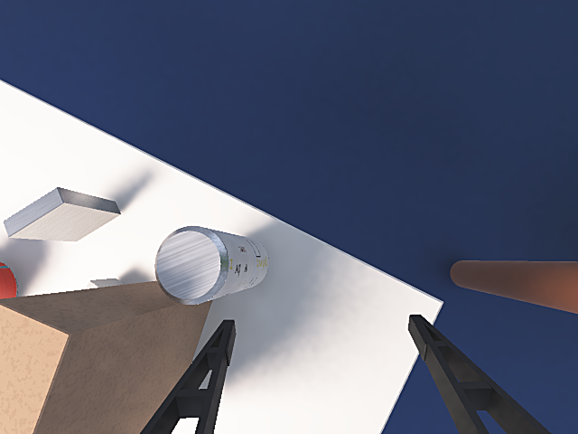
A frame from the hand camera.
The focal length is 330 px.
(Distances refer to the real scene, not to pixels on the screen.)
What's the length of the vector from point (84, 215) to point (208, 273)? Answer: 203 millimetres
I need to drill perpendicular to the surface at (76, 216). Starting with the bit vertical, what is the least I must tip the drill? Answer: 90°
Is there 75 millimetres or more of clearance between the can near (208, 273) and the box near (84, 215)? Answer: Yes
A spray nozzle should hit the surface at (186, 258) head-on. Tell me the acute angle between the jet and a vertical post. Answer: 0°
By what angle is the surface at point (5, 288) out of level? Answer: 90°
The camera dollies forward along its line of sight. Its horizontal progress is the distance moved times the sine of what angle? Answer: 11°
